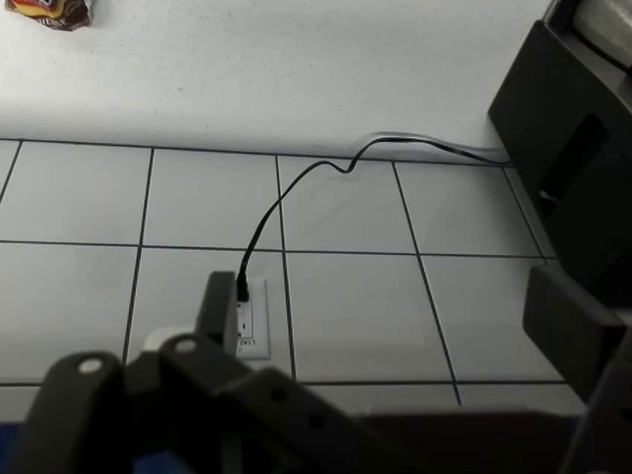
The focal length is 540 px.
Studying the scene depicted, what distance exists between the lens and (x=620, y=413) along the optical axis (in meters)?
0.090

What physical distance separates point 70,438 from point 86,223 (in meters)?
0.705

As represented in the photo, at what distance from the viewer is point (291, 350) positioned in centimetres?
65.7

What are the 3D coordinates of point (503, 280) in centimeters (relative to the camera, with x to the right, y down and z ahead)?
(26.8, 6.2, 80.0)

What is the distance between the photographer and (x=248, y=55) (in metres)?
0.752

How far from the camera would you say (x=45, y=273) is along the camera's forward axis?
0.666 m

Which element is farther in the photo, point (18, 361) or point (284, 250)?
point (284, 250)

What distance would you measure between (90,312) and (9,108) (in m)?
0.364

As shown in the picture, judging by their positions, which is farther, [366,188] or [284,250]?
[366,188]

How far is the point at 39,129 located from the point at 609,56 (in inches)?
31.32

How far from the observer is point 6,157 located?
2.583 feet

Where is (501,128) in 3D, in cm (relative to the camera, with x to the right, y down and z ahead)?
(27.8, -16.4, 83.7)

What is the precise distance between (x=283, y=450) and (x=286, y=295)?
0.632 metres

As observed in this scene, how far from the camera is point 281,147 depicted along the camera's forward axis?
35.09 inches

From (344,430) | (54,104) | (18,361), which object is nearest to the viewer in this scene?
(344,430)

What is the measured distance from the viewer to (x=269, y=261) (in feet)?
2.441

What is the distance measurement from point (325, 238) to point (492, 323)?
25.4cm

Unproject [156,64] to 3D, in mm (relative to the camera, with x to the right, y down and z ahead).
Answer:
(-224, -242, 745)

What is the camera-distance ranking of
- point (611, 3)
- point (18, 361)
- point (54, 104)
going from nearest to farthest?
point (18, 361), point (611, 3), point (54, 104)

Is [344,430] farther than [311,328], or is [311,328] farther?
[311,328]

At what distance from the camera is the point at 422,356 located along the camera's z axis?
0.688 meters

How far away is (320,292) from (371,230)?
0.149m

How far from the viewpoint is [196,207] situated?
0.787 m
